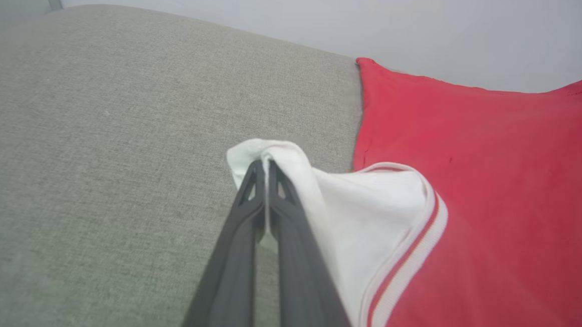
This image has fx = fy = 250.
<question>I'd like the distance from the camera to the pale wall located at 310,11. Give it in cm. Leave out the unit.</question>
<answer>49.5</answer>
<question>I'd like the distance from the camera to the point located at 266,163. Give it in cm. Leave out the unit.</question>
<answer>9.6</answer>
<question>I'd like the distance from the camera to pixel 510,65. Give it in cm. Leave out the unit.</question>
<answer>55.9</answer>
